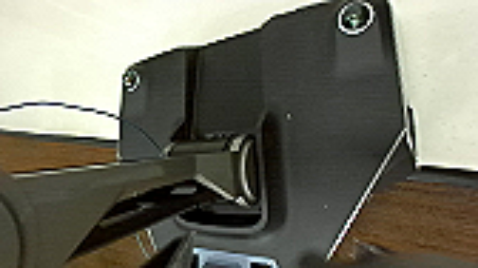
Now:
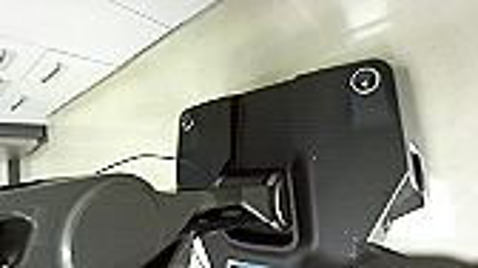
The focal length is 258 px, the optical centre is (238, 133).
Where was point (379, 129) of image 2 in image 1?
[371, 77]
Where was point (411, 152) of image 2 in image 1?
[407, 106]
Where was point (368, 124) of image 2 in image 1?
[357, 71]
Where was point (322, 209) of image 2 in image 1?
[298, 179]
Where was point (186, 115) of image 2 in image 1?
[131, 71]
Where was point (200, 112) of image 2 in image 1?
[148, 68]
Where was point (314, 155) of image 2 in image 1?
[289, 112]
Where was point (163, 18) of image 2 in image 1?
out of view
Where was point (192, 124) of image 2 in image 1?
[137, 81]
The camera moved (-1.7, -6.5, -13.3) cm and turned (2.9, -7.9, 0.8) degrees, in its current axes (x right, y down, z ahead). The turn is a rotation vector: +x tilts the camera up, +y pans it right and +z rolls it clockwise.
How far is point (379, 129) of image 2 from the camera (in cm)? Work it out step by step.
Match in image 1: (371, 77)
Lens distortion: small
Without the rotation = (371, 77) rotated by (-2.9, 7.9, -0.8) degrees = (417, 84)
Parallax in y = 84 - 129 = -45 px
Pixels from centre = 84 - 133 = -49 px
Depth = (focal length * move down - pixels from centre * move ahead) / parallax = (258 * (-6.5) - (-49) * (-13.3)) / (-45) = (-1677 - 651.7) / (-45) = -2328.7 / (-45) = 51.7 cm
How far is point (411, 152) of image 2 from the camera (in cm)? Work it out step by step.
Match in image 1: (407, 106)
Lens distortion: small
Without the rotation = (407, 106) rotated by (-2.9, 7.9, -0.8) degrees = (462, 114)
Parallax in x = 462 - 411 = 51 px
Pixels from centre = 462 - 238 = 224 px
Depth = (focal length * move right - pixels from centre * move ahead) / parallax = (258 * (-1.7) - 224 * (-13.3)) / 51 = (-438.6 - (-2979.2)) / 51 = 2540.6 / 51 = 49.8 cm
